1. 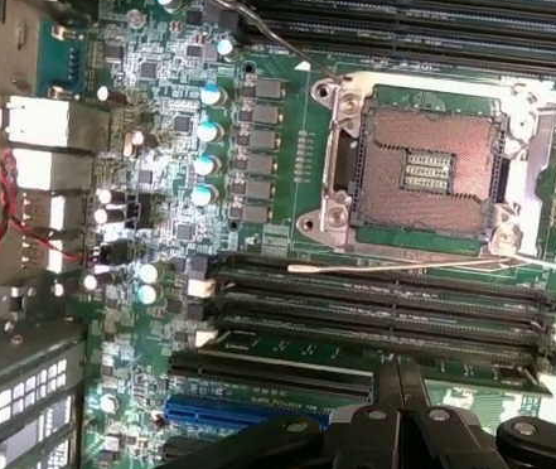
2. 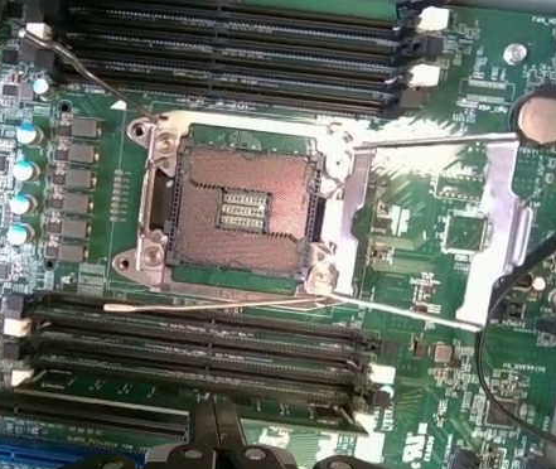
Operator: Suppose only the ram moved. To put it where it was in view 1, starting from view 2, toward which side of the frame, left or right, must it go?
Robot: right
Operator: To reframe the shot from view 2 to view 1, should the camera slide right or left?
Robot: left
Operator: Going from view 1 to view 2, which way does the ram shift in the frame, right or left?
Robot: left
